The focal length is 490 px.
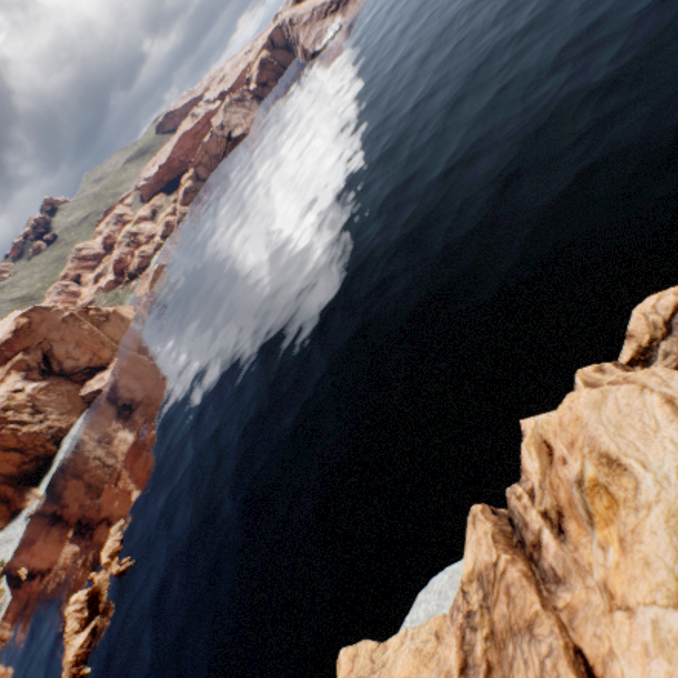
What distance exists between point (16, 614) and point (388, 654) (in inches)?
2533

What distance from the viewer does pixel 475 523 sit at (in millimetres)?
14320

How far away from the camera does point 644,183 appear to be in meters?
31.2

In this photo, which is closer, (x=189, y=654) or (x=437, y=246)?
(x=189, y=654)

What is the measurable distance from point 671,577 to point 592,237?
28.7 meters

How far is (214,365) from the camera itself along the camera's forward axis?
62791 mm

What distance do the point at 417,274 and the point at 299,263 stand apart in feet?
75.7

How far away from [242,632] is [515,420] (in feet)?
76.1

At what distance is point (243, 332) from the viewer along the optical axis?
2441 inches

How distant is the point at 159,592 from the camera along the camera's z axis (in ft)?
139

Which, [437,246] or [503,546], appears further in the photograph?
[437,246]

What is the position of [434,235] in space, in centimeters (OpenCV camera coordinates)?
(817, -894, 4408)

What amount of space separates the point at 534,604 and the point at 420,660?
1370 centimetres

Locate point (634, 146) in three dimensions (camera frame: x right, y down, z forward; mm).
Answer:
(18997, -12388, 33571)

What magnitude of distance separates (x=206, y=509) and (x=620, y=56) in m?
50.9

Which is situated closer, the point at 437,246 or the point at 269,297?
the point at 437,246

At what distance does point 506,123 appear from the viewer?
152 ft

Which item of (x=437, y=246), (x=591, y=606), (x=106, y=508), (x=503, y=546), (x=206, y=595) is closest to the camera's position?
(x=591, y=606)

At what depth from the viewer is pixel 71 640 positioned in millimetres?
45490

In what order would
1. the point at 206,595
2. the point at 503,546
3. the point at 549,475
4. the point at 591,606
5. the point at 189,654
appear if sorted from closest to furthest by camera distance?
the point at 591,606
the point at 549,475
the point at 503,546
the point at 189,654
the point at 206,595

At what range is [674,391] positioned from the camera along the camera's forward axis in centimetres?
850

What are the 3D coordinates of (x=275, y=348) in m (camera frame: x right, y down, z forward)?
(-7.06, 1.09, 53.28)

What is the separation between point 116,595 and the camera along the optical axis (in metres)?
47.2
